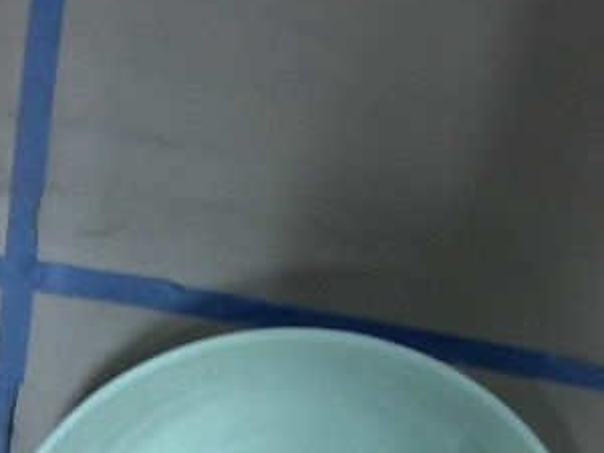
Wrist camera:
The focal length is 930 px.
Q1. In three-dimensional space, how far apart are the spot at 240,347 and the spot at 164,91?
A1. 8.2 cm.

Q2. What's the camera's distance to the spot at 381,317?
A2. 30.4 cm.

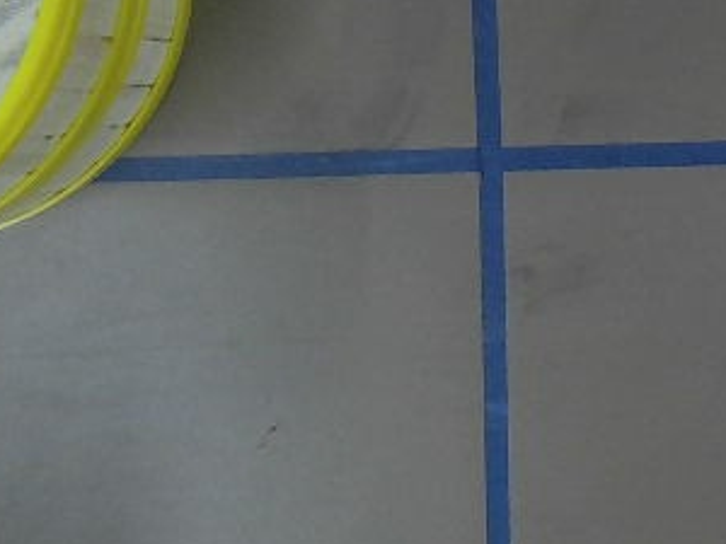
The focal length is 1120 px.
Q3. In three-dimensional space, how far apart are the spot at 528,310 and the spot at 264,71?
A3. 14.2 cm.

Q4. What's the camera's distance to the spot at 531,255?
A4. 45.0 cm.

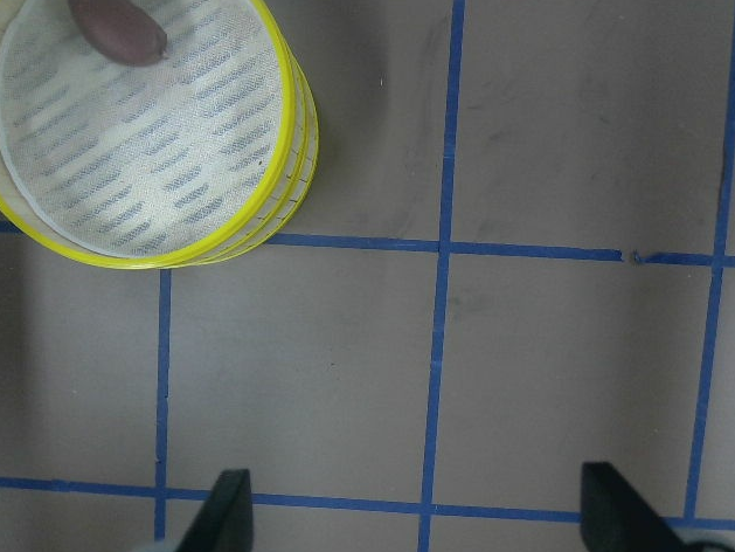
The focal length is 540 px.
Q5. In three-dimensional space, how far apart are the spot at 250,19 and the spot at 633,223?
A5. 34.7 cm.

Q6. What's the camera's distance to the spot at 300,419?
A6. 48.8 cm.

